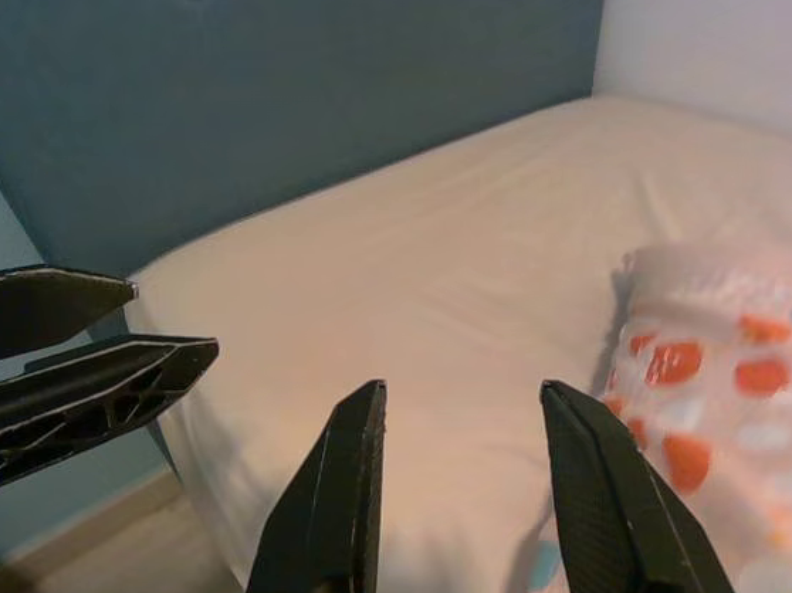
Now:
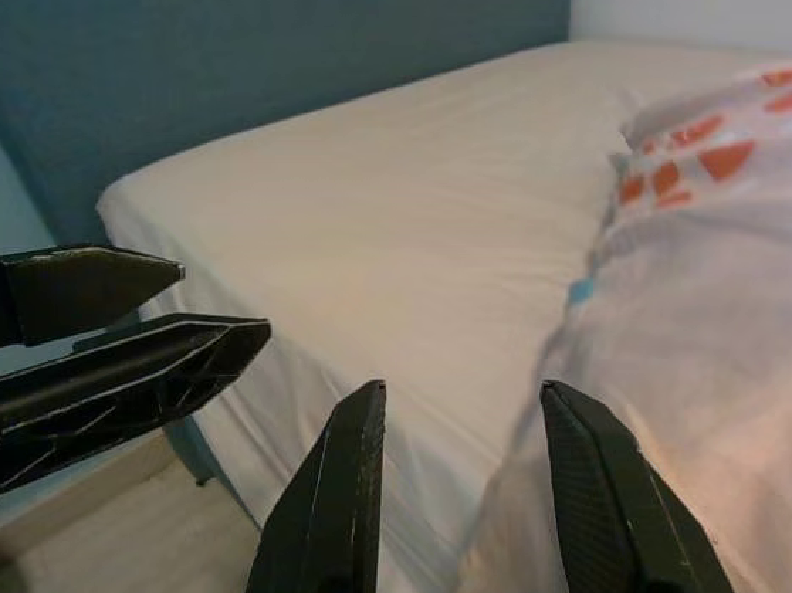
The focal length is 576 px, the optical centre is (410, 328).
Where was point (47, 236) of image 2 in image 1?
hidden
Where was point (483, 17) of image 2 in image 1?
[505, 80]
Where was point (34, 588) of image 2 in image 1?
out of view
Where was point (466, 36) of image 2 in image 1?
[486, 99]
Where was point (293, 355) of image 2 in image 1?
hidden
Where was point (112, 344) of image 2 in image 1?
on the gripper
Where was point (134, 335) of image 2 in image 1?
on the gripper
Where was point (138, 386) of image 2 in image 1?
on the gripper
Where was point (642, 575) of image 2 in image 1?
on the gripper
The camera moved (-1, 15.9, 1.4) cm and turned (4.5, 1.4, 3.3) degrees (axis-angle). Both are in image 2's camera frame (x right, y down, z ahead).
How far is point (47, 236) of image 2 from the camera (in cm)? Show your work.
Match in image 1: hidden, so can't triangulate
Depth: about 66.3 cm
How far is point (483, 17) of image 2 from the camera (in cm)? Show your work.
Match in image 1: (505, 80)
Lens distortion: small
With the camera's turn undone = (505, 80) rotated by (-4.5, -1.4, -3.3) degrees = (475, 128)
Shift in y = 128 - 17 = 111 px
Pixels from centre = 128 - 328 = -200 px
Depth = (focal length * move down - pixels from centre * move ahead) / shift = (576 * 15.9 - (-200) * 1.4) / 111 = (9158.4 - (-280)) / 111 = 9438.4 / 111 = 85.0 cm
